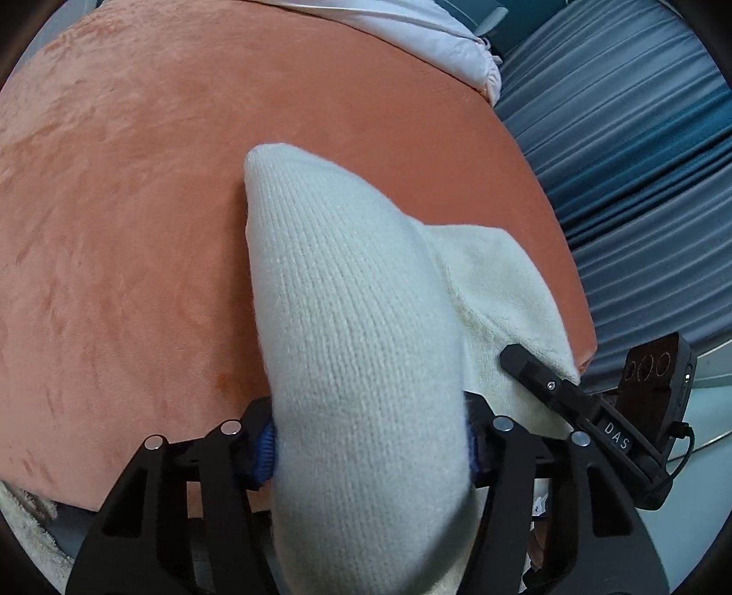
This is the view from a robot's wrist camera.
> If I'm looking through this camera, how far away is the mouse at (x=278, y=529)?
Not in the image.
> Give a pixel on a cream knitted sweater, and its distance along the optical axis in m.
(x=357, y=320), 0.096 meters
